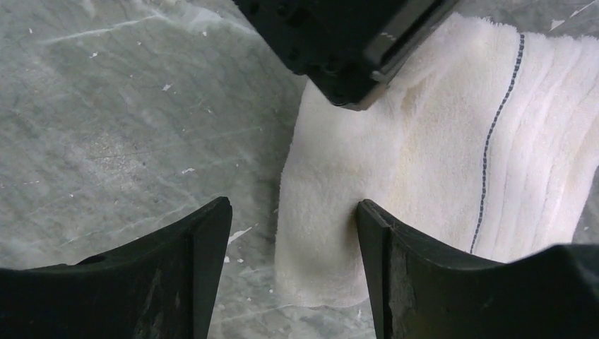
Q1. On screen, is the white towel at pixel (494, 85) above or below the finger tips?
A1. Above.

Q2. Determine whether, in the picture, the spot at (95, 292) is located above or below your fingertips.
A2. Below.

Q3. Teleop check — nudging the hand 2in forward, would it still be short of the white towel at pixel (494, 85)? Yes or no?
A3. Yes.

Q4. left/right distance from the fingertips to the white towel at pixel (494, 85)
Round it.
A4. 4in right.

